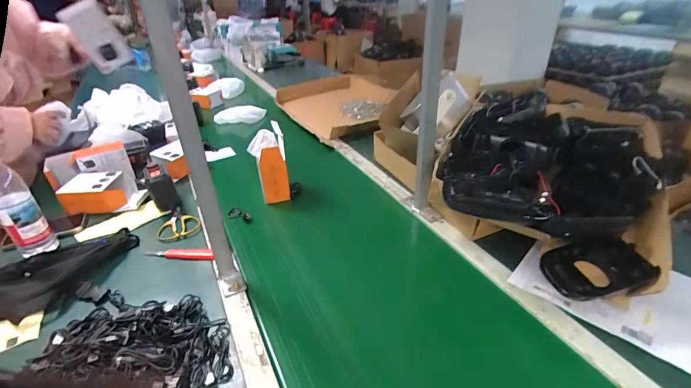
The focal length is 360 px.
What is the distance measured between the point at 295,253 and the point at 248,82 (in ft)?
4.76

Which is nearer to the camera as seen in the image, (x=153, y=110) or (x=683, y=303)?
(x=683, y=303)

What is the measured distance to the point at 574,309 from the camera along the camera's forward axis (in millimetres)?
570

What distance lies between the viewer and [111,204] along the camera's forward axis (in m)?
0.84

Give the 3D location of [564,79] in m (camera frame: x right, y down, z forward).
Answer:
(1.474, -0.776, 2.397)

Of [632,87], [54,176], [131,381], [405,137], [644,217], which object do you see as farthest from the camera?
[632,87]

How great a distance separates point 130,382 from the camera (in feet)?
1.43

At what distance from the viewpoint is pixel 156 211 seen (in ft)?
2.81

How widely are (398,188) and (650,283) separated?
519mm

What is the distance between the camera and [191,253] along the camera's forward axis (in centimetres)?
70.5

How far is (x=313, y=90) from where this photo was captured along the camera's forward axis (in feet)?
5.55

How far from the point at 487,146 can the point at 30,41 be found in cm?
126.8

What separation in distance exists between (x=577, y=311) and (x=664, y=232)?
20.1 centimetres

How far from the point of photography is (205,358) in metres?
0.52

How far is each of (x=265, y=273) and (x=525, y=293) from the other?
0.53 m

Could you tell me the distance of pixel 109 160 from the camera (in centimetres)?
91.0

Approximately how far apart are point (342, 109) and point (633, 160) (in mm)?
927

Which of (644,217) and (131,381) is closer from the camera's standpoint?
(131,381)

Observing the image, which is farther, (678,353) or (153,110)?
(153,110)

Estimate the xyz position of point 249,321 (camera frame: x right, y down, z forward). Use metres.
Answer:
(-0.156, 0.208, 0.581)

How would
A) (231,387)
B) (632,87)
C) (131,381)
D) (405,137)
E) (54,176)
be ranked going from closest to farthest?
1. (131,381)
2. (231,387)
3. (405,137)
4. (54,176)
5. (632,87)

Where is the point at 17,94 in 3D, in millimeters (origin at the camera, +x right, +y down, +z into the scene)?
(-926, -281, 1006)

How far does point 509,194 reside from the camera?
2.029 ft
